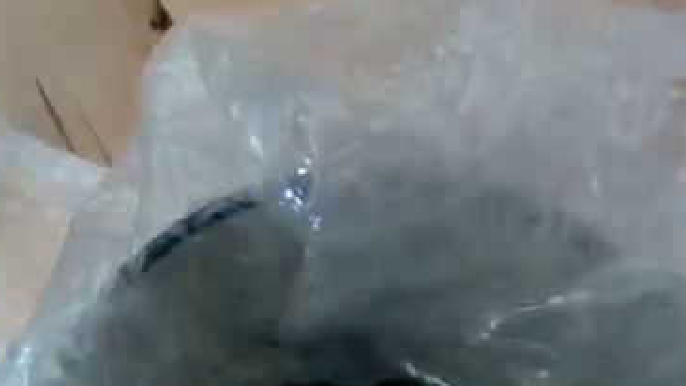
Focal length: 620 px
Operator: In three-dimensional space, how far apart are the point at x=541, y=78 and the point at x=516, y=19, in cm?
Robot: 1.7 centimeters
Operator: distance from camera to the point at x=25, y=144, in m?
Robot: 0.194 meters
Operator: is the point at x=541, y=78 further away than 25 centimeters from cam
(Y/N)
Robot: N
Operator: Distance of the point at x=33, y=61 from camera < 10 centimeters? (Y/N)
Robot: N
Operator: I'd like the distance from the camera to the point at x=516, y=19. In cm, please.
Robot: 16.5 centimeters
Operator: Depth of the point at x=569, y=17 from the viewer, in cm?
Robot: 16.3 centimeters
